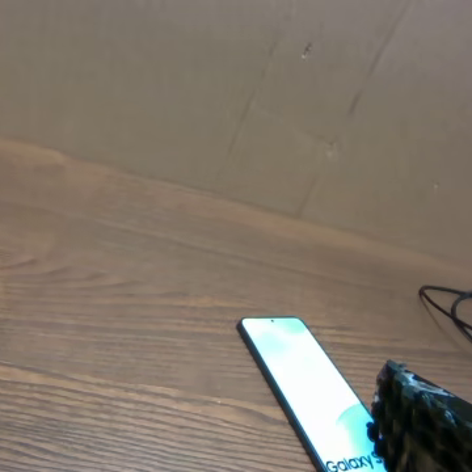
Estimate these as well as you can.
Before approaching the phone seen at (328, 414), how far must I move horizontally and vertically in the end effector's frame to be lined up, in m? 0.118 m to the right, 0.201 m down
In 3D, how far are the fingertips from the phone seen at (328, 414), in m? 0.287 m
